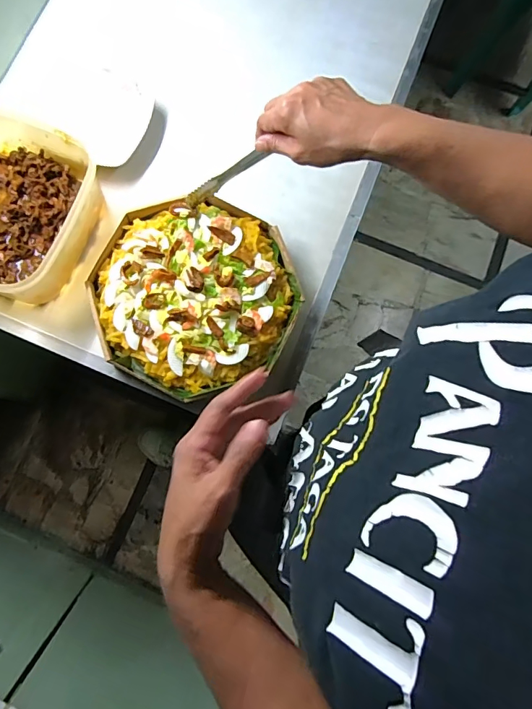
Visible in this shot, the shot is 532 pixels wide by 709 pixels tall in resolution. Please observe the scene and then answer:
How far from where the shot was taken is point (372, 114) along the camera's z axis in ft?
1.23

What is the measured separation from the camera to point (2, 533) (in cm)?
105.8

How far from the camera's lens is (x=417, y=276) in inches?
55.68

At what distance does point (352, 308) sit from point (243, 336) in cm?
88.6

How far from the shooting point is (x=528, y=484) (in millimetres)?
188

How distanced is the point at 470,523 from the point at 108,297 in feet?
1.48

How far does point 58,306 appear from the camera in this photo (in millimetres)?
548

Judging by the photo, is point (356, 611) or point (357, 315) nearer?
point (356, 611)

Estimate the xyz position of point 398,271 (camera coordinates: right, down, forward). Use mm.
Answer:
(395, -267, 1413)

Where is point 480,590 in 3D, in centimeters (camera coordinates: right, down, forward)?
(7.6, 8.5, 18.0)

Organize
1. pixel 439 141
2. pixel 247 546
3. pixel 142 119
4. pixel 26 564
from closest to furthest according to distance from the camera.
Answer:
pixel 439 141 → pixel 142 119 → pixel 247 546 → pixel 26 564

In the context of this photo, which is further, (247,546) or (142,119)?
(247,546)

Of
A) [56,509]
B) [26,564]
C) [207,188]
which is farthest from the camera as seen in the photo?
[56,509]

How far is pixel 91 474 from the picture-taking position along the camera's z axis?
120.7 centimetres

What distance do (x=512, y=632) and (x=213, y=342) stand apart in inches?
16.08

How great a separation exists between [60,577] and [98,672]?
0.39 metres

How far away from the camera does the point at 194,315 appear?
522 millimetres

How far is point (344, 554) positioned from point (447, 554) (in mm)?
47

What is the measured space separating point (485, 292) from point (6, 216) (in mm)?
564

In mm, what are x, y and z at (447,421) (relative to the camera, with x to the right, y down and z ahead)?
(85, 31, 231)

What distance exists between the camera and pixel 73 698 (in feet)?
2.22

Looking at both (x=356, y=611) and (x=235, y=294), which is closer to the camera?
(x=356, y=611)

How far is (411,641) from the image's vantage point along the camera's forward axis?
0.610 ft
